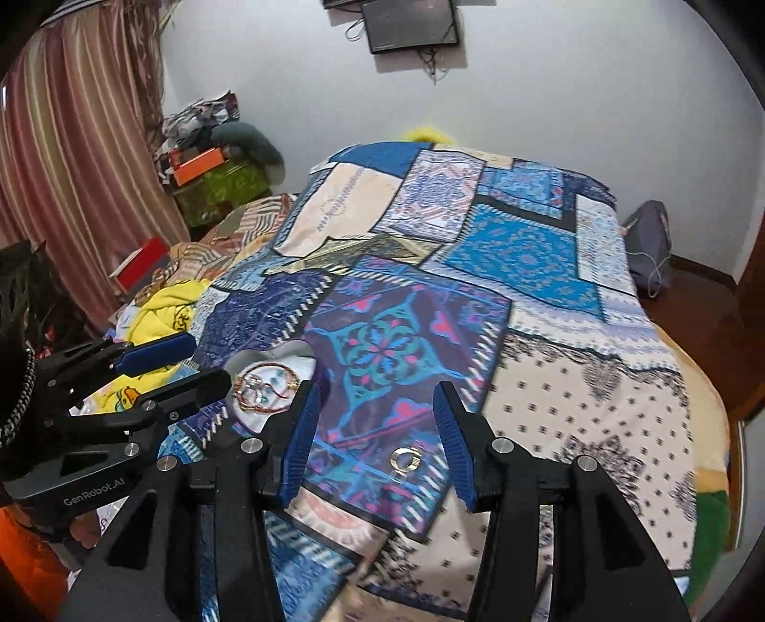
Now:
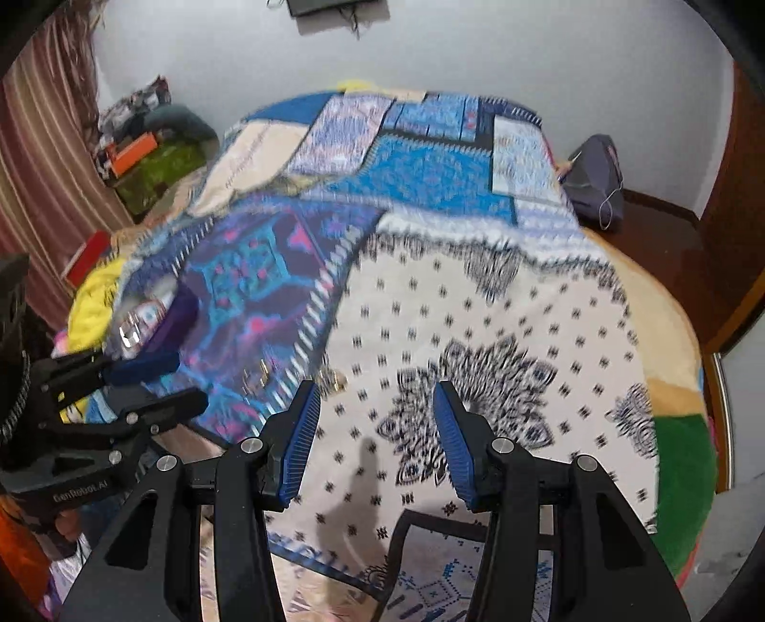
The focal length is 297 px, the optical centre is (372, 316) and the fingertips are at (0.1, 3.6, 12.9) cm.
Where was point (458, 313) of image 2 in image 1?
[578, 413]
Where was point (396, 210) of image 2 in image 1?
[515, 301]
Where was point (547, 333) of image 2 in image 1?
[640, 435]
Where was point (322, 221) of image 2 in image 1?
[460, 309]
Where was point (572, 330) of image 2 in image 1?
[655, 432]
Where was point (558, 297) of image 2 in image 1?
[648, 405]
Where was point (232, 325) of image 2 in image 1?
[375, 405]
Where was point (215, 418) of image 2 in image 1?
[363, 496]
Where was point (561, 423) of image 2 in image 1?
[645, 501]
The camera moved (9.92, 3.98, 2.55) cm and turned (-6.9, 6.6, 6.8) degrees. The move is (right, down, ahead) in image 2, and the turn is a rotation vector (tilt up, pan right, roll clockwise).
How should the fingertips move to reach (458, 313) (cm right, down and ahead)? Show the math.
In image 1: (578, 413)
Lens distortion: too large to triangulate
Depth ≈ 20.2 cm
Right of the camera ≈ 6.0 cm
Down from the camera ≈ -0.2 cm
From the fingertips = (right, down, depth) − fingertips = (6.0, -0.2, 20.2) − (0.1, 3.6, 12.9) = (5.9, -3.8, 7.3) cm
Between the fingers? no
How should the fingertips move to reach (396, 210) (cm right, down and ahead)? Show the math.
In image 1: (515, 301)
Lens distortion: too large to triangulate
Depth ≈ 29.3 cm
Right of the camera ≈ 2.4 cm
Down from the camera ≈ -11.0 cm
From the fingertips = (right, down, depth) − fingertips = (2.4, -11.0, 29.3) − (0.1, 3.6, 12.9) = (2.3, -14.6, 16.4) cm
Between the fingers? no
